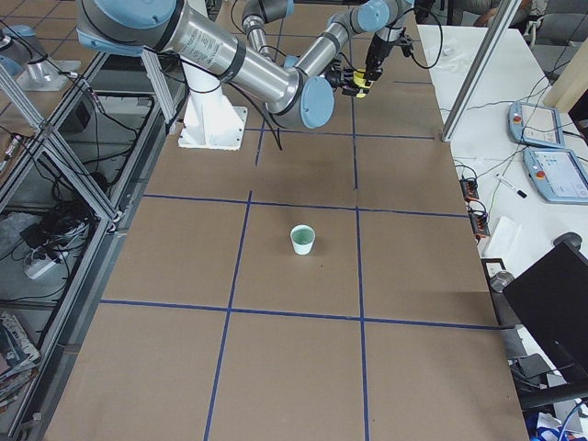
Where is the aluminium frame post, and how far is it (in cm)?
(505, 15), 101.4 cm
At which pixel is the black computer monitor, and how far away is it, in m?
(549, 300), 0.832 m
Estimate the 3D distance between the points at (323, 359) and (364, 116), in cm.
106.7
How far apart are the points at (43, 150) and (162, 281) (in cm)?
99.7
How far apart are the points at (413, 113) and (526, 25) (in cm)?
198.3
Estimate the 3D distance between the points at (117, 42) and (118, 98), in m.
2.527
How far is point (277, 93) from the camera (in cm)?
75.9
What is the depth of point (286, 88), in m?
0.762
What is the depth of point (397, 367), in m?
0.933
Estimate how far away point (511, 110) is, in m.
1.688
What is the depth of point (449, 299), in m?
1.043
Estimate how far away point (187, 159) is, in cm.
138.1
